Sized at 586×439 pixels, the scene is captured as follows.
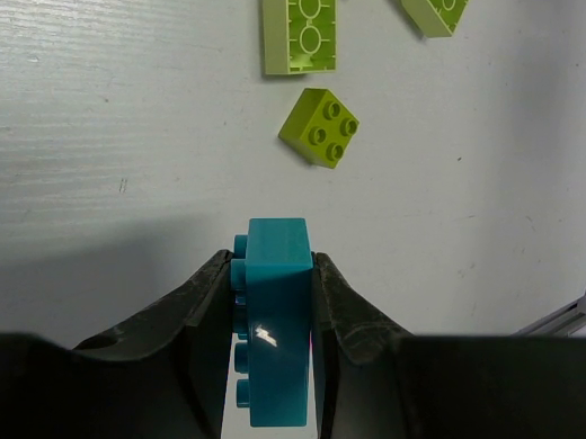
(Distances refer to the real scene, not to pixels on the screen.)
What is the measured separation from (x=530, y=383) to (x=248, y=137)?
208 millimetres

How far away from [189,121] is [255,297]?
0.370ft

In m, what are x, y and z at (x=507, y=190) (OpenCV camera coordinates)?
(0.204, -0.027, 0.419)

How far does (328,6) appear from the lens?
0.214m

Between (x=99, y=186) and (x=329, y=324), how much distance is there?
143 millimetres

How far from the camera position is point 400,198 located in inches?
12.59

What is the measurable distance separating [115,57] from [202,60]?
0.040m

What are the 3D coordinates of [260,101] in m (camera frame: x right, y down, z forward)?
(-0.017, -0.061, 0.228)

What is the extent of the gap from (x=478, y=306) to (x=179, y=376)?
426mm

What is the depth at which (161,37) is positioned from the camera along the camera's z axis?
189mm

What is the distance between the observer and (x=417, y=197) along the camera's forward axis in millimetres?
332

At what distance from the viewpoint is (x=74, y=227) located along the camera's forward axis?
18.7cm

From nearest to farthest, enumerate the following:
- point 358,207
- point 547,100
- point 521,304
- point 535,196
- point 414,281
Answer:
1. point 358,207
2. point 414,281
3. point 547,100
4. point 535,196
5. point 521,304

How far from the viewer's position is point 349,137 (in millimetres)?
248

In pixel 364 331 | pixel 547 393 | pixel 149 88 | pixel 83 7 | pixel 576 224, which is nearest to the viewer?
pixel 547 393

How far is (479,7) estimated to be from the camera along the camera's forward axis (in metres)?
0.322

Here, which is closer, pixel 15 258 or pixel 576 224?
pixel 15 258

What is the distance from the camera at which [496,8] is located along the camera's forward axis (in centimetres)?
33.5

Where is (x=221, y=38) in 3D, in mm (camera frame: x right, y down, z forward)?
(-34, -85, 206)

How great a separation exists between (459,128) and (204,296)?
29.9cm

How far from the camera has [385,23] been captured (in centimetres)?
26.8

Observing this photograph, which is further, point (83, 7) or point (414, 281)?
point (414, 281)

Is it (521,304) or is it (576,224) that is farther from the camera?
(576,224)
